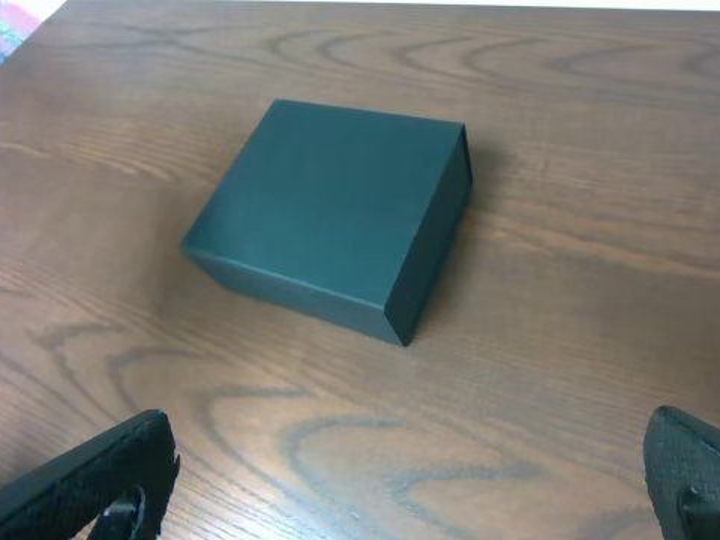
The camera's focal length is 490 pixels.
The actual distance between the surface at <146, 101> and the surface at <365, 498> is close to 0.616 metres.
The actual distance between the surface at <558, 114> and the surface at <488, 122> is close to 0.073 metres.
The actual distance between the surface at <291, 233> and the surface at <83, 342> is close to 0.278 metres.
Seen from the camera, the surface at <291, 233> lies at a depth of 0.407 metres.
